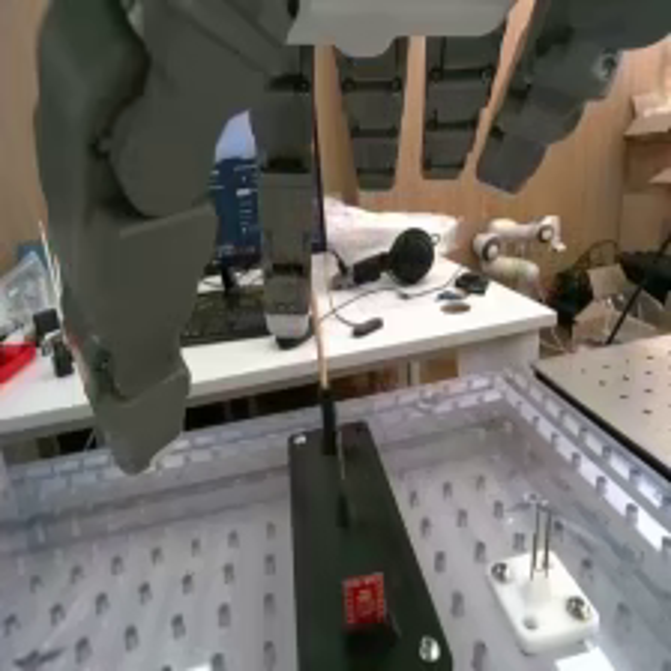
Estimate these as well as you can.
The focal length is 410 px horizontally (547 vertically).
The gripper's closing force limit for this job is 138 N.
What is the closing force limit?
The closing force limit is 138 N.
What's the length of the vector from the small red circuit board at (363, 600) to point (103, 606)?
roughly 155 mm
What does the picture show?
A grey robotic hand hangs over a clear perforated tray holding a black fixture with a small red circuit board and a white block with metal pins.
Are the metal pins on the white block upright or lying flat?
The metal pins are standing upright.
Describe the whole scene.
Grey robot fingers reach down from the top of the view above a translucent tray with rows of holes, where a long black fixture and a small white block sit. Behind it is a white desk with a keyboard, headphones and cables. Further back are a small white robot arm, some cardboard boxes and a wood-toned wall.
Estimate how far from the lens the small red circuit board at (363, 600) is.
roughly 191 mm
